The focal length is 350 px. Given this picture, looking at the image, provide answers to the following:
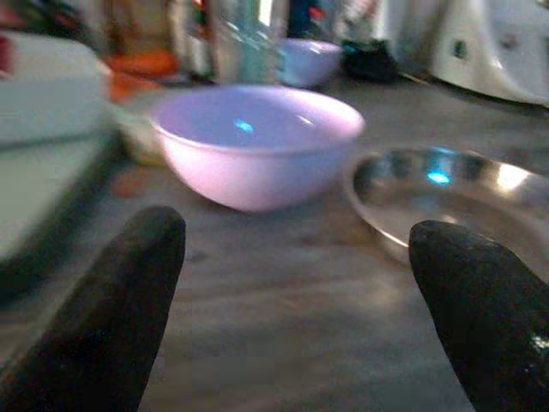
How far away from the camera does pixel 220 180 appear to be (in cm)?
20.1

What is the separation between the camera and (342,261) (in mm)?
201

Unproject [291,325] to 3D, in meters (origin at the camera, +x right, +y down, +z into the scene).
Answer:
(0.007, 0.055, 0.162)

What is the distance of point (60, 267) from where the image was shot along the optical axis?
7.34 inches

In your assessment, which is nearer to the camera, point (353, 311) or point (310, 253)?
point (353, 311)

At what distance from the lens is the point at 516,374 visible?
6.1cm

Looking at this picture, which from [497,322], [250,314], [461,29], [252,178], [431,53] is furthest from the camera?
[431,53]

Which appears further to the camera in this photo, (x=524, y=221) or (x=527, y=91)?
(x=527, y=91)

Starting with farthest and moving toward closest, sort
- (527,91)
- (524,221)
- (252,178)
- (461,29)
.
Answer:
(461,29)
(527,91)
(524,221)
(252,178)

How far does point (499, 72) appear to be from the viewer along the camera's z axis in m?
0.485

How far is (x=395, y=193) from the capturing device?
0.247 meters

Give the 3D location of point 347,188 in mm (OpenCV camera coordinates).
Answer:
(44, -11, 219)

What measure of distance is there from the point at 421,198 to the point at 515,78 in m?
0.356

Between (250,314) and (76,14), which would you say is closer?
(250,314)

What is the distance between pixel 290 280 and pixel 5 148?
9.26 inches

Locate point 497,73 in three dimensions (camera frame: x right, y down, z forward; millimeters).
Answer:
(312, -188, 488)

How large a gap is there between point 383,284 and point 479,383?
4.59 inches

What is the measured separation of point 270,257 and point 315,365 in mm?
70

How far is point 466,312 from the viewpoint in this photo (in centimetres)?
7.5

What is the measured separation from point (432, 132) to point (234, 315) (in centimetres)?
33.8

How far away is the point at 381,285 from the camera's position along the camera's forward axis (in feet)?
0.610

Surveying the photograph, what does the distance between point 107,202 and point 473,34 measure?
56.0 centimetres

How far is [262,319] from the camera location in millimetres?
164
